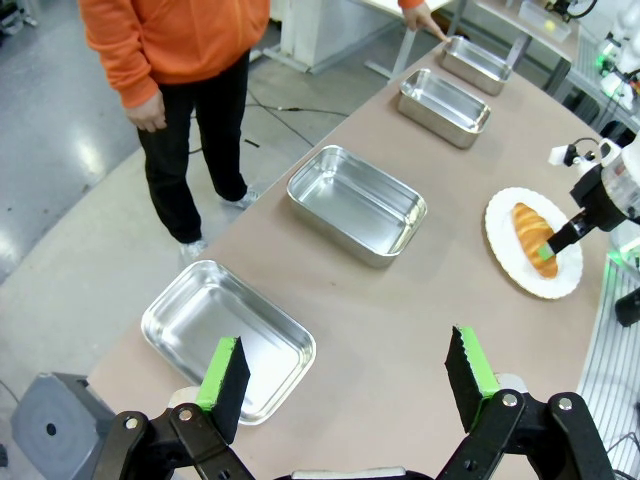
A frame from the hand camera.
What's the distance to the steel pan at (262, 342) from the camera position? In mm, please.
439 mm.
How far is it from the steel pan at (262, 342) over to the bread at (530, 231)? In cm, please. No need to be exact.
47 cm.
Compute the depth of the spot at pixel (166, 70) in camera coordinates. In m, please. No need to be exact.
0.66 m.
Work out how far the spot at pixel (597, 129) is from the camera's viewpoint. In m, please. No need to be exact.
1.35 m.
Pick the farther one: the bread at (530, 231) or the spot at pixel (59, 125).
The spot at pixel (59, 125).
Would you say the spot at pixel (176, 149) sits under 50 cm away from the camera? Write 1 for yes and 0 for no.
0
